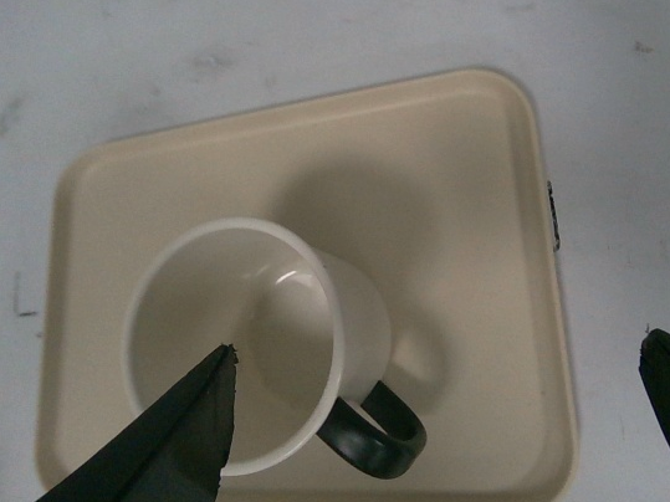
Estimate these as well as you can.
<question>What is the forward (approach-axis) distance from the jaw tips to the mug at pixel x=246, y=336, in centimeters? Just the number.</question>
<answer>13.2</answer>
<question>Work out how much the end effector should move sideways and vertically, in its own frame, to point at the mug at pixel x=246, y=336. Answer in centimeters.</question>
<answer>8.0 left, 11.4 down</answer>
